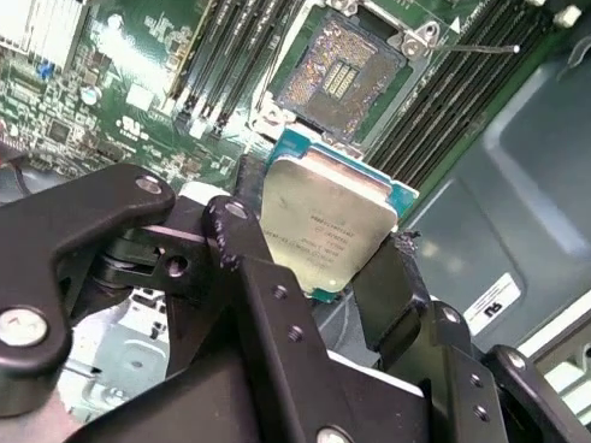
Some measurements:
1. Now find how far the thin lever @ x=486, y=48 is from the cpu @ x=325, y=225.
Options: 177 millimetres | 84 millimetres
177 millimetres
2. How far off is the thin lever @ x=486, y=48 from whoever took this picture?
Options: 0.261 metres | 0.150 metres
0.261 metres
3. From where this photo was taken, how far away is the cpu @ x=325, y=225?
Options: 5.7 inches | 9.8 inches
5.7 inches
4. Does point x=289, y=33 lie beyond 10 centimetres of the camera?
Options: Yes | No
Yes
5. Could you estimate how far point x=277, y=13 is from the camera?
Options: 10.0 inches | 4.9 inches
10.0 inches
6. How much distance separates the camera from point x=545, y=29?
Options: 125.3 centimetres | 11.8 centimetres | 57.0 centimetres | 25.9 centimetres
25.9 centimetres
